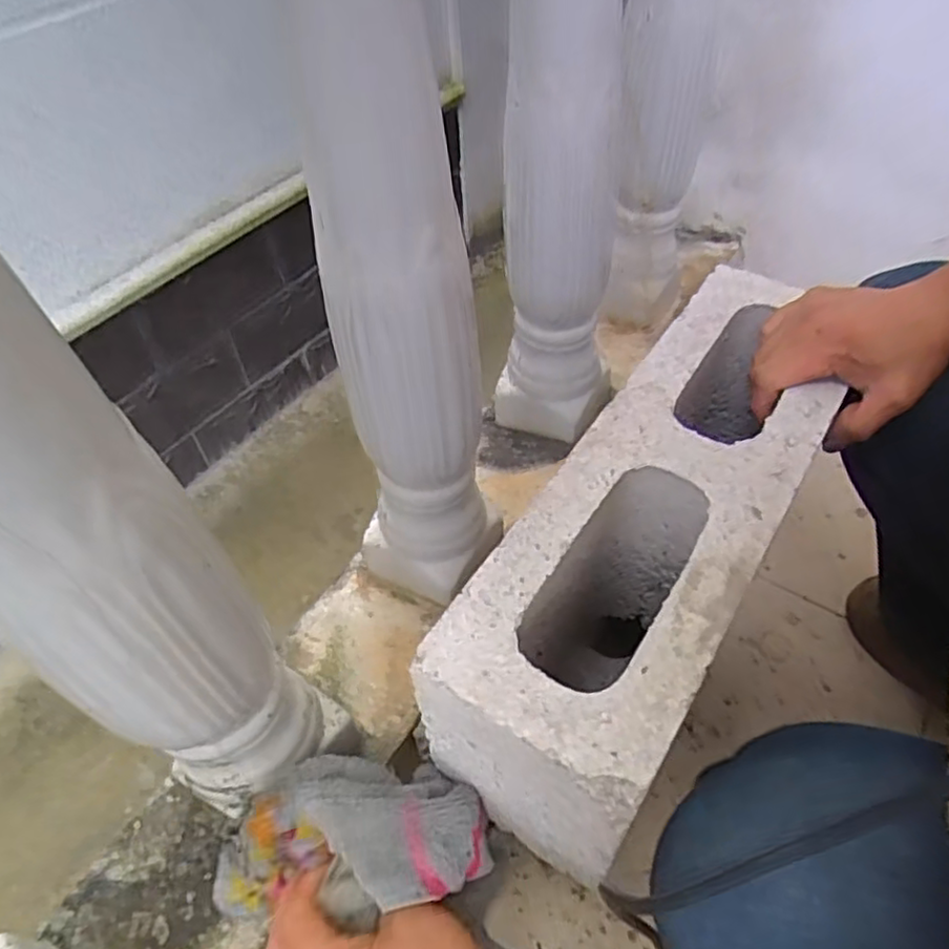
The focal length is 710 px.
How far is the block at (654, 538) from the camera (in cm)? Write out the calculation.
Edges: (771, 278), (499, 826)
Actual size: about 41.6 cm
Size in the image = sqrt((771 - 499)^2 + (826 - 278)^2) = 612 px
Distance = focal length * actual size / size in the image = 710 * 41.6 / 612 = 48.3 cm
